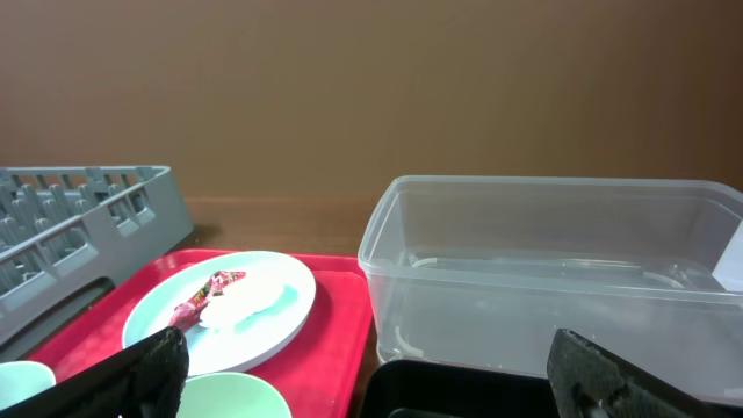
Which side, right or left, should the arm veer to deliberately nudge the cup at 27,376? left
If the two vertical halves of the frame changed places, would the part of the plate at 233,348 be found to the left of the centre line? no
From the camera's view, which side of the cup at 27,376, right or left, is nearer to the gripper? right
